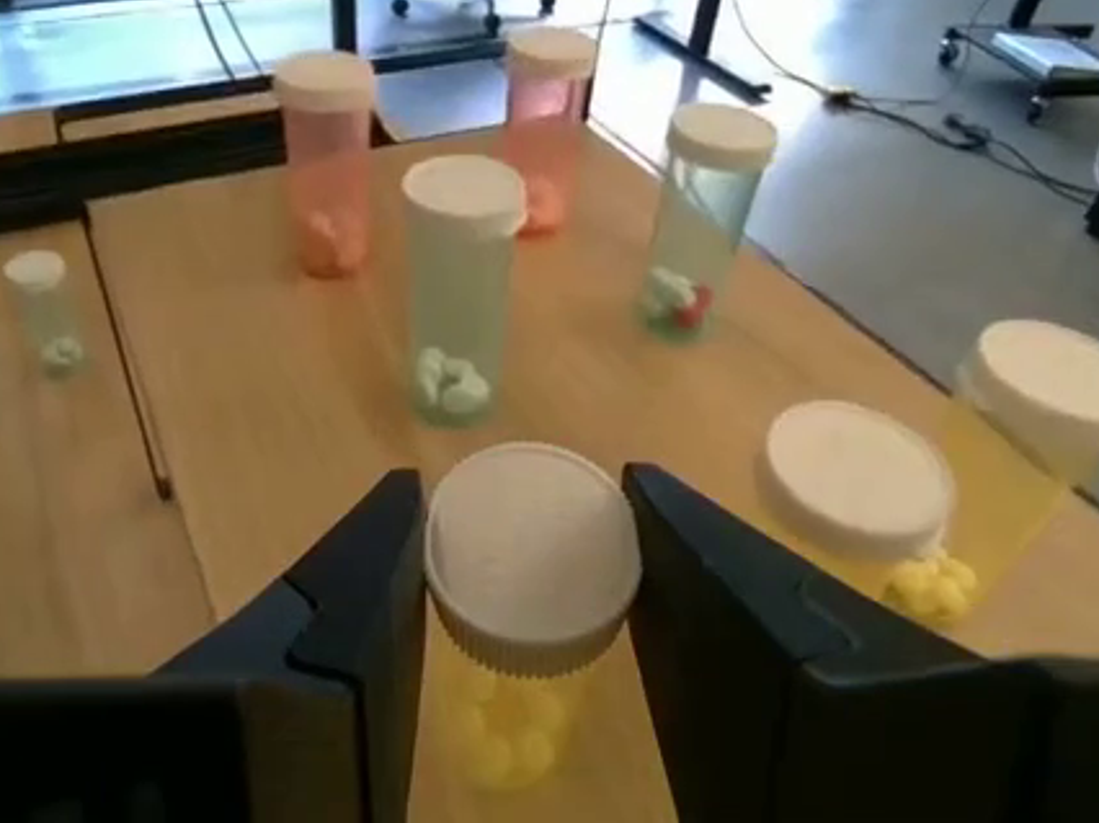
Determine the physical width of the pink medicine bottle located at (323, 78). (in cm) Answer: 2.2 cm
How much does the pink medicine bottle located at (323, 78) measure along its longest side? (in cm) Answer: 6.4 cm
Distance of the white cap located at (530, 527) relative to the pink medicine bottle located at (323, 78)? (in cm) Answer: 16.4 cm
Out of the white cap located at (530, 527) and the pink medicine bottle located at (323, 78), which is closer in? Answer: the white cap
